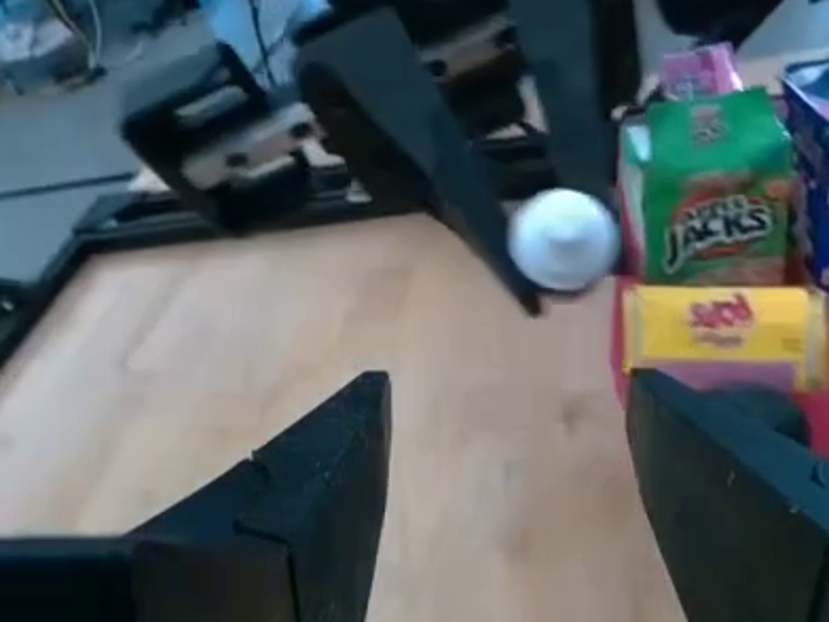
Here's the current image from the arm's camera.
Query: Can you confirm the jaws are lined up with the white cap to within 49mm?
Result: yes
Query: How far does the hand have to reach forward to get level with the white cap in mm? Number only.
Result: 21
